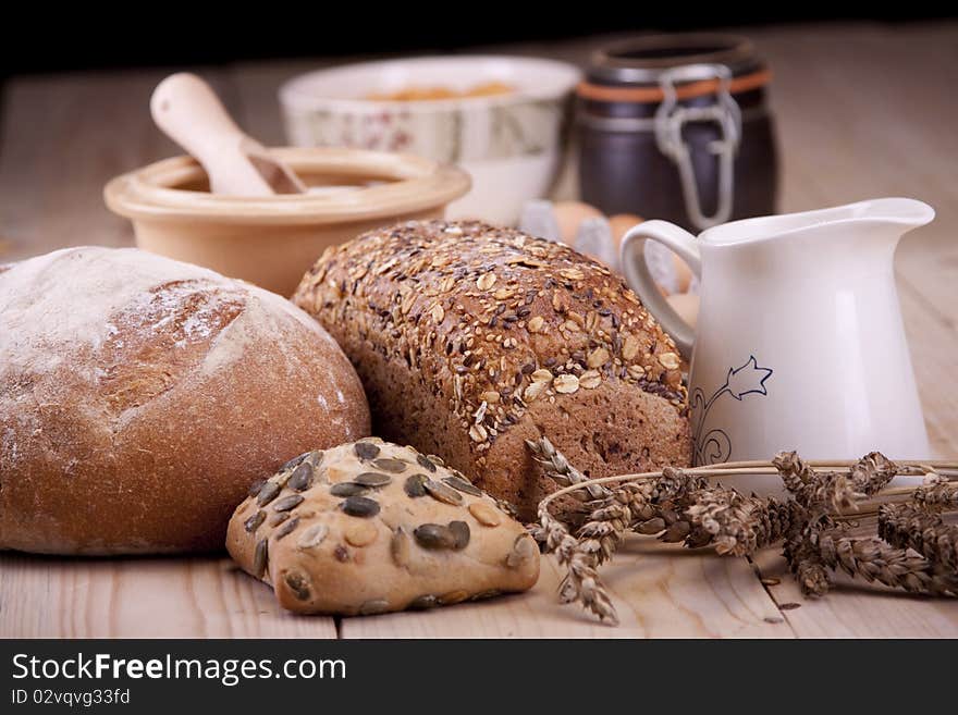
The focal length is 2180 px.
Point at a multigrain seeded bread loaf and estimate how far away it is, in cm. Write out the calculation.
Position in the image: (500, 352)
Edges: (307, 273), (689, 440)
Span in the image = sqrt((689 - 307)**2 + (440 - 273)**2) = 417 px
Physical span ~ 14.4 cm
Distance from the camera = focal length * physical span / span in the image = 2180 * 14.4 / 417 = 75.3 cm
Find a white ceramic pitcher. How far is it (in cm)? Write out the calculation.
Position in the image: (794, 333)
Edges: (665, 222), (909, 457)
Span in the image = sqrt((909 - 665)**2 + (457 - 222)**2) = 339 px
Physical span ~ 11.8 cm
Distance from the camera = focal length * physical span / span in the image = 2180 * 11.8 / 339 = 75.9 cm
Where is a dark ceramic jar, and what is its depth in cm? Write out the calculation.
Position in the image: (677, 131)
Edges: (577, 94), (775, 165)
Span in the image = sqrt((775 - 577)**2 + (165 - 94)**2) = 210 px
Physical span ~ 11.5 cm
Distance from the camera = focal length * physical span / span in the image = 2180 * 11.5 / 210 = 119.4 cm
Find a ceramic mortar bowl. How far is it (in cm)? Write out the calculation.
Position in the image: (280, 220)
Edges: (113, 210), (466, 190)
Span in the image = sqrt((466 - 113)**2 + (210 - 190)**2) = 354 px
Physical span ~ 14.9 cm
Distance from the camera = focal length * physical span / span in the image = 2180 * 14.9 / 354 = 91.8 cm
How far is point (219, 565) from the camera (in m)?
0.735
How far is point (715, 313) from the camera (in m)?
0.775
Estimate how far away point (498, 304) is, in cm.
74.5
